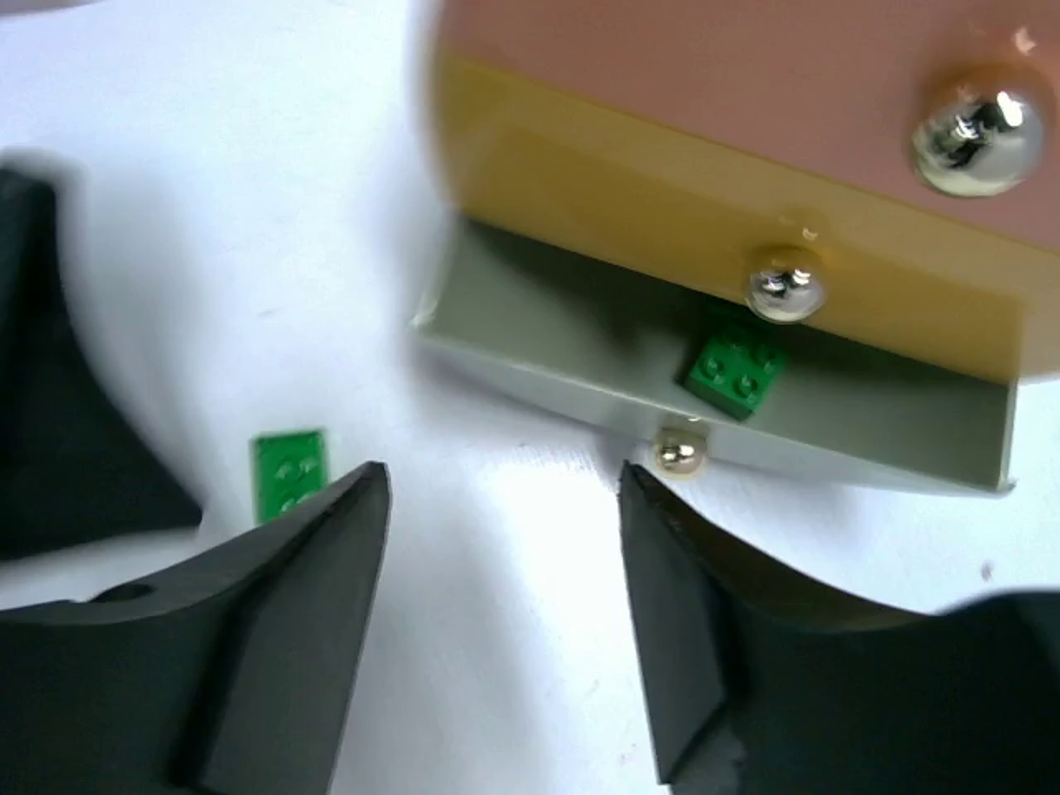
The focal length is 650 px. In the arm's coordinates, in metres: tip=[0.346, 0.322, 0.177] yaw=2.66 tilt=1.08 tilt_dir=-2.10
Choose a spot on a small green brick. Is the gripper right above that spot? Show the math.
Small green brick: pixel (292, 459)
Spot straight below the gripper: (487, 507)
Error right in the picture ~ -0.089 m
Error up in the picture ~ 0.021 m
Picture right, in the arm's axes = (cos(yaw), sin(yaw)) = (cos(2.66), sin(2.66)) = (-0.886, 0.463)
Picture up, in the arm's axes = (-sin(yaw), cos(yaw)) = (-0.463, -0.886)
Move = error right * picture right + error up * picture up = -0.089 * (-0.886, 0.463) + 0.021 * (-0.463, -0.886) = (0.069, -0.060) m
New position = tip + move = (0.346, 0.322) + (0.069, -0.060) = (0.415, 0.262) m
Distance to move = sqrt(0.069**2 + (-0.060)**2) = 0.091 m
Lined up (within 0.02 m)? 0.091 >= 0.02, so no
